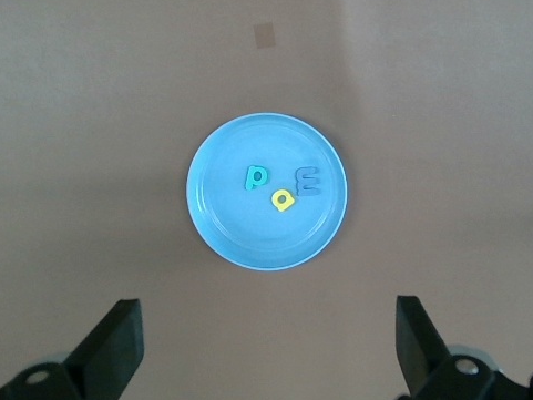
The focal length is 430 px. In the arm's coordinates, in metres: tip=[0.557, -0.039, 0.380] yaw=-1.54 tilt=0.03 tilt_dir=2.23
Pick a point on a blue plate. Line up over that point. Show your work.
Blue plate: at (266, 182)
Spot straight below the gripper: (297, 161)
Offset right in the image ≈ -0.040 m
Offset up in the image ≈ -0.027 m
Image right, in the arm's axes = (cos(yaw), sin(yaw)) = (cos(-1.54), sin(-1.54)) = (0.031, -1.000)
Image up, in the arm's axes = (-sin(yaw), cos(yaw)) = (1.000, 0.031)
Move = offset right · image right + offset up · image up = -0.040 · (0.031, -1.000) + (-0.027) · (1.000, 0.031) = (-0.028, 0.039) m
Goal = tip + move = (0.557, -0.039) + (-0.028, 0.039) = (0.529, 0.000) m
Distance to move = √((-0.028)² + 0.039²) = 0.048 m
Lined up already (within 0.02 m)? 0.048 ≥ 0.02, so no
